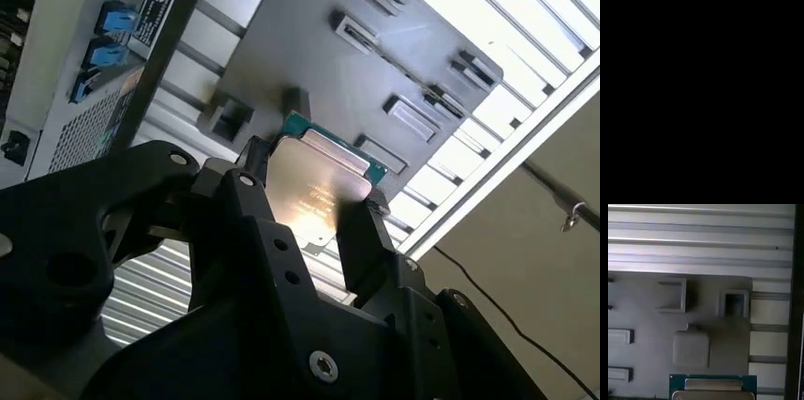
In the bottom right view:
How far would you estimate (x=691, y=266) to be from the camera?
0.380m

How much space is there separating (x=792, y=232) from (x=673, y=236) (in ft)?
0.481

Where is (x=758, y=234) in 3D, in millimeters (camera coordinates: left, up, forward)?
(-64, 82, 384)

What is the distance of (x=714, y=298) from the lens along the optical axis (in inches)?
14.74

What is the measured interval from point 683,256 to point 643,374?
0.505 feet

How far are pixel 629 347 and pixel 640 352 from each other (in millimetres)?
15

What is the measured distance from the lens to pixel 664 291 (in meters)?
0.372

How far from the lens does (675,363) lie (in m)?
0.234

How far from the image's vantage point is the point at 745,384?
0.161 metres

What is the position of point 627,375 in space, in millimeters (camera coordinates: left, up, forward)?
(94, -88, 356)

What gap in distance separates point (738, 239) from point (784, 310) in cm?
10.4

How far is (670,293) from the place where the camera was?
372 mm

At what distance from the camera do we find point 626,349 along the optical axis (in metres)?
0.367

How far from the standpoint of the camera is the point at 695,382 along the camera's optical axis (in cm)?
15.6

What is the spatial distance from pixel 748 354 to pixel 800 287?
101mm

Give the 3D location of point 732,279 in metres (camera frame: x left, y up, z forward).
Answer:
(-0.032, 0.027, 0.377)

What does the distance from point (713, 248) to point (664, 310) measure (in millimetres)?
102

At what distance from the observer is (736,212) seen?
384 mm
